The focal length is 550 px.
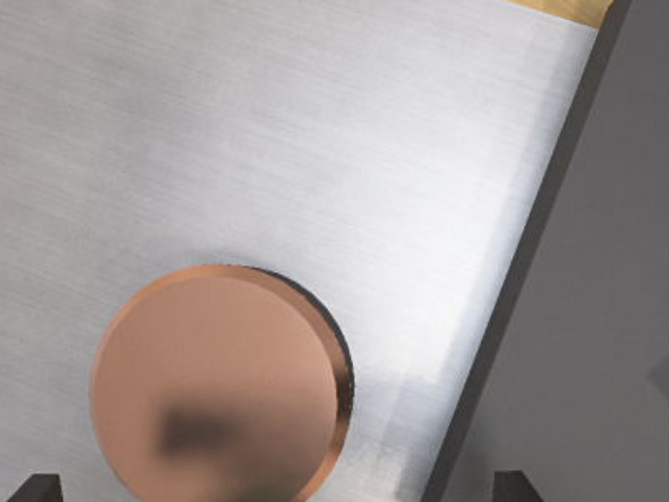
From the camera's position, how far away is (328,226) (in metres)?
0.200

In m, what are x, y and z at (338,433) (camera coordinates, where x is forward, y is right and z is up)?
(0.162, 0.001, -0.056)

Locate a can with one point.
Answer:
[222, 396]

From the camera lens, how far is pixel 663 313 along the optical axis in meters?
0.165

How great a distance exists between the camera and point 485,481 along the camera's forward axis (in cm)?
16.6

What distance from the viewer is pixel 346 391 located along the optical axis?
0.164 meters

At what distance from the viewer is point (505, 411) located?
0.547ft

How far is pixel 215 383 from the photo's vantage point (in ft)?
0.540

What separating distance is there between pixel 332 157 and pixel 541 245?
0.079 meters

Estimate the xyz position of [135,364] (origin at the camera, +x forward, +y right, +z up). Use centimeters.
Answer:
(16.7, -6.2, -3.6)

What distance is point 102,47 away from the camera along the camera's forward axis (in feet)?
0.692

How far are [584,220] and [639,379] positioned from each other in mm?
51

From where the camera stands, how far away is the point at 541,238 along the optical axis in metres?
0.169
